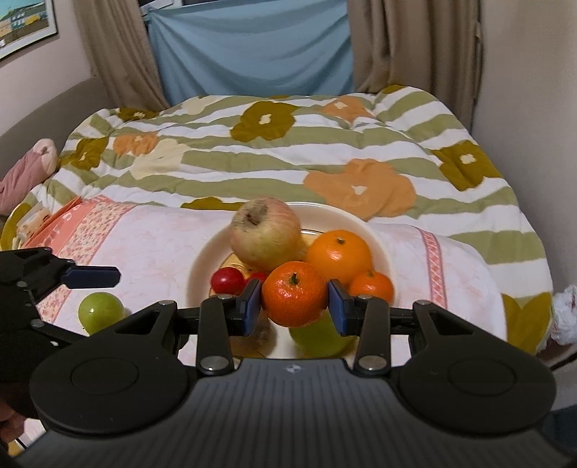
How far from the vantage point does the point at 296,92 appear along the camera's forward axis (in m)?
1.36

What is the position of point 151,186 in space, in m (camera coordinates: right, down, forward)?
(-0.465, -0.122, 0.795)

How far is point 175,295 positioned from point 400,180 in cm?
57.0

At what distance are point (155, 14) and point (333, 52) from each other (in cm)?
107.7

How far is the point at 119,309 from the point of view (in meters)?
0.23

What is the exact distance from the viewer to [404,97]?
0.90 metres

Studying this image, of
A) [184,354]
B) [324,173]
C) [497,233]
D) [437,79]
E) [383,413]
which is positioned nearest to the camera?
[383,413]

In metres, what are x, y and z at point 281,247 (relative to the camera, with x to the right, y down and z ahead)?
(-0.010, 0.022, 0.240)

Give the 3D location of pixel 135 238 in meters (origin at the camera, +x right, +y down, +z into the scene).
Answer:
(-0.227, 0.022, 0.342)

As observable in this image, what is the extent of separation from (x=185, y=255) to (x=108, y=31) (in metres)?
1.62

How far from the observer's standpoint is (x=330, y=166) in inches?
28.50

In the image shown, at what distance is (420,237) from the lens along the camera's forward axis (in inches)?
11.61

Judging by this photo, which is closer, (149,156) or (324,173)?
(324,173)

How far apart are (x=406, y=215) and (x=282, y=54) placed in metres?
1.14

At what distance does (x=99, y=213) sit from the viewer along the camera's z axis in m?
0.40

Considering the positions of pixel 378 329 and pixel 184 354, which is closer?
pixel 378 329

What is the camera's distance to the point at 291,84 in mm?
1334

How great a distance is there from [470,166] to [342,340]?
699 mm

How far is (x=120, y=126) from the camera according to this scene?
1118 millimetres

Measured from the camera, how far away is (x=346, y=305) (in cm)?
10.4

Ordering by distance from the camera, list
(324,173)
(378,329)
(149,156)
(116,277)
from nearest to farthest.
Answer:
(378,329) → (116,277) → (324,173) → (149,156)

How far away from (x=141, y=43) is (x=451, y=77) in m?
1.65

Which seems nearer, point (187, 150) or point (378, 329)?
point (378, 329)
